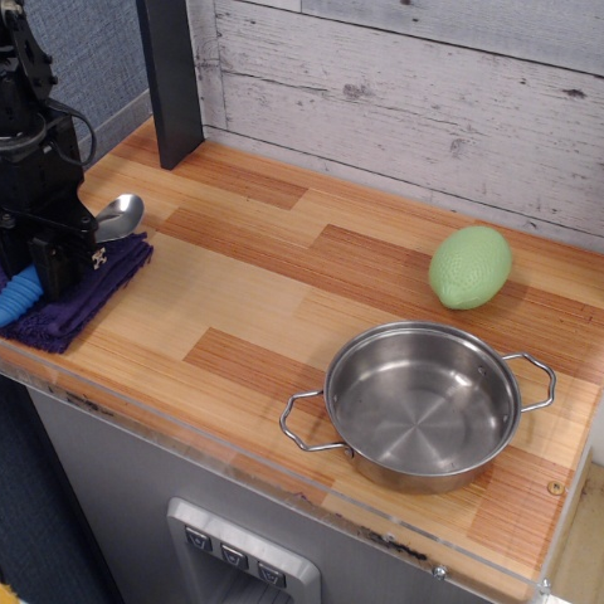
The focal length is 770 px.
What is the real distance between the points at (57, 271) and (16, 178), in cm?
5.8
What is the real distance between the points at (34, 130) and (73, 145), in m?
0.033
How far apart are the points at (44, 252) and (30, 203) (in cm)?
2.9
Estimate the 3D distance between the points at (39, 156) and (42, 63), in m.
0.049
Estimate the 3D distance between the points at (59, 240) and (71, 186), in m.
0.035
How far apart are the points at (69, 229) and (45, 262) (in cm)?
3.2
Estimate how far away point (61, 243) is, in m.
0.430
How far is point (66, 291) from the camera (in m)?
0.455
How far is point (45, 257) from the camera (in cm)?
43.4
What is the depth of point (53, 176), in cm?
42.8
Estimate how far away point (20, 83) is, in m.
0.385
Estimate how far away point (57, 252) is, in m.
0.430
